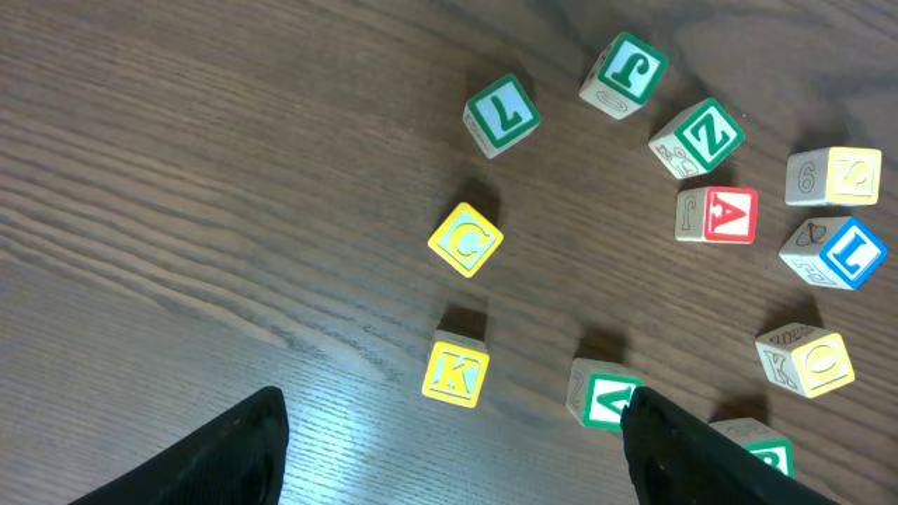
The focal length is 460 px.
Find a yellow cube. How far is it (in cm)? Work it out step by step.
Position in the image: (466, 239)
Opposite edges: (447, 262), (484, 218)
Size in pixels = sqrt((484 - 447)^2 + (262 - 218)^2) = 57 px
Physical size: about 3.0 cm
Distance = focal length * physical size / size in pixels = 460 * 3.0 / 57 = 24.2 cm
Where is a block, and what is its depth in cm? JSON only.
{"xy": [834, 251], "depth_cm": 24.9}
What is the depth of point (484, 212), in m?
0.27
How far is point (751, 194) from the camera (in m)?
0.24
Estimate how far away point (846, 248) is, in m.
0.25
